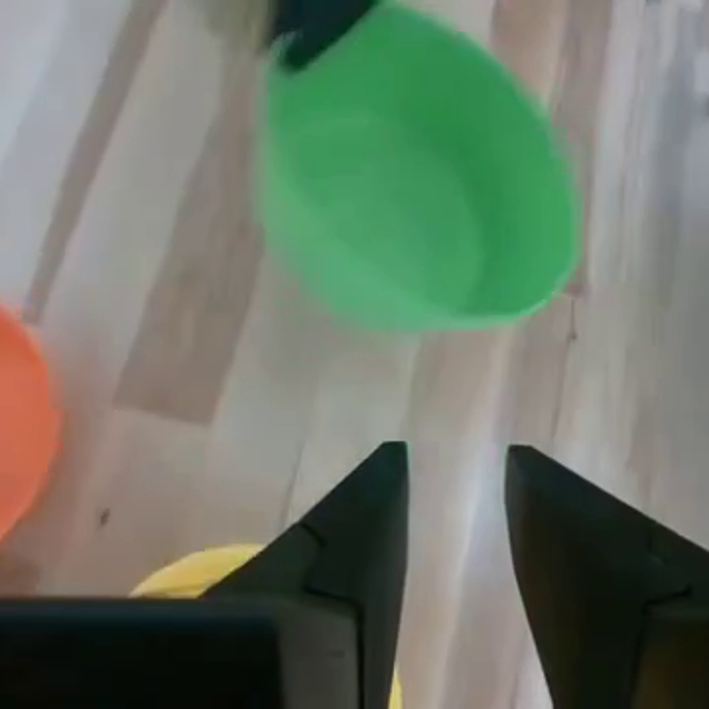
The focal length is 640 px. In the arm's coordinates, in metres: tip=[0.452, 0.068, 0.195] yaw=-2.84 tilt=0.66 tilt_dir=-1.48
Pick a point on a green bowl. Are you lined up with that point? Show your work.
Green bowl: pixel (410, 168)
Where the gripper would land if lowered straight down: (352, 518)
Error right in the image ≈ 0.015 m
Error up in the image ≈ 0.147 m
Image right, in the arm's axes = (cos(yaw), sin(yaw)) = (cos(-2.84), sin(-2.84)) = (-0.955, -0.297)
Image up, in the arm's axes = (-sin(yaw), cos(yaw)) = (0.297, -0.955)
Move = error right × image right + error up × image up = 0.015 × (-0.955, -0.297) + 0.147 × (0.297, -0.955) = (0.029, -0.145) m
New position = tip + move = (0.452, 0.068) + (0.029, -0.145) = (0.481, -0.077) m
Distance to move = √(0.029² + (-0.145)²) = 0.148 m
Lined up (within 0.02 m)? 0.148 ≥ 0.02, so no
